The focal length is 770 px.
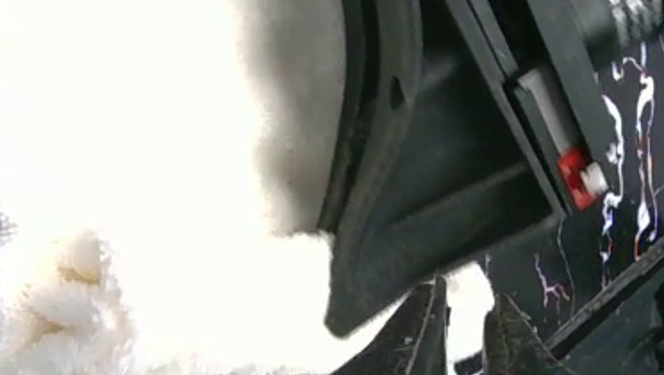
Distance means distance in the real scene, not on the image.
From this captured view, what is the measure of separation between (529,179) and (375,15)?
0.07m

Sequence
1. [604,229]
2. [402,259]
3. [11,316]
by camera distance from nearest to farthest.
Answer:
1. [11,316]
2. [402,259]
3. [604,229]

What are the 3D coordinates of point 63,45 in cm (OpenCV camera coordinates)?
(-6.6, -3.5, 20.8)

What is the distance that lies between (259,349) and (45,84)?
0.294ft

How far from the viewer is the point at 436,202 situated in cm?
23.0

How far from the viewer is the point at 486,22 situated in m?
0.20

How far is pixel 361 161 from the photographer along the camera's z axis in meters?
0.22

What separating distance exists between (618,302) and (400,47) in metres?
0.30

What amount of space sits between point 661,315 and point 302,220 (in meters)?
0.33

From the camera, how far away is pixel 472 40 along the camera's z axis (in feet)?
0.64

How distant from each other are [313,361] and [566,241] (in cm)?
20.3

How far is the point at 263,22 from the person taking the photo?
239 millimetres

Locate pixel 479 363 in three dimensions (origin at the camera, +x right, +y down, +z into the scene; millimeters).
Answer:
(70, 83, 359)

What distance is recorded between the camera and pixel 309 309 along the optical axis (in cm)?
23.4

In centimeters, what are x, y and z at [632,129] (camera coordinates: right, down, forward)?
(17.4, -3.4, 42.6)

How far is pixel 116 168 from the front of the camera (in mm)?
221

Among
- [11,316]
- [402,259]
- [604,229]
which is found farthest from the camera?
[604,229]

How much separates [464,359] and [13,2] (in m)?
0.24

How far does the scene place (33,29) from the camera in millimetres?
203

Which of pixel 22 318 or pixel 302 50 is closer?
pixel 22 318

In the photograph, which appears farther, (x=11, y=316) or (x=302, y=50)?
(x=302, y=50)

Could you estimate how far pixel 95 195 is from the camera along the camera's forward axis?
0.710 ft
